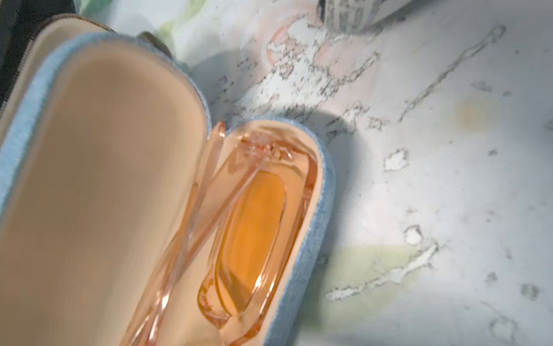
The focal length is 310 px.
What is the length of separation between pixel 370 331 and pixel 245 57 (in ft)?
0.416

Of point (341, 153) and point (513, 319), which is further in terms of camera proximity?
point (341, 153)

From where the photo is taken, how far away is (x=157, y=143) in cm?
11.1

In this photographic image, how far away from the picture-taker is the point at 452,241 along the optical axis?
93 millimetres

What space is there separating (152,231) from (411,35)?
119mm

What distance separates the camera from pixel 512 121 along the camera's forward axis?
9.5 cm

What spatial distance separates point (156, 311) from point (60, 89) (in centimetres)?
8.2

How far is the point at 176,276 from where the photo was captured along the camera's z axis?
4.86 inches

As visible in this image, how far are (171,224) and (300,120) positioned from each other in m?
0.066

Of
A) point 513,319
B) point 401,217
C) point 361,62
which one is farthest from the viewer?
point 361,62

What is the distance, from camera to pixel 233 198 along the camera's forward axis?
12.4cm

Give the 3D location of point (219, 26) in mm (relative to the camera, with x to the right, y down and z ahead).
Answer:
(-30, -71, 172)

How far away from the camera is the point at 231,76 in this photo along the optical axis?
0.159 m

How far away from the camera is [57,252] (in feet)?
0.302

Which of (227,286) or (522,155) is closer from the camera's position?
(522,155)

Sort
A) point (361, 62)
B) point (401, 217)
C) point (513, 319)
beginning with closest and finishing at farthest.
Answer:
point (513, 319) < point (401, 217) < point (361, 62)

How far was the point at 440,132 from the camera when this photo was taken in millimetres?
104

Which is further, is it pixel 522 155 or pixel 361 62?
pixel 361 62

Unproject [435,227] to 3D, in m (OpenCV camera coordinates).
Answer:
(0.051, 0.017, 0.097)

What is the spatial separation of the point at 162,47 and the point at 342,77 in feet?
0.392

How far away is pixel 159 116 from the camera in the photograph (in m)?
0.109

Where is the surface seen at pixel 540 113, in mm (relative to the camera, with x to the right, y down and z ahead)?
(79, -16, 92)

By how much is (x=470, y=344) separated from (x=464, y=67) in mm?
83
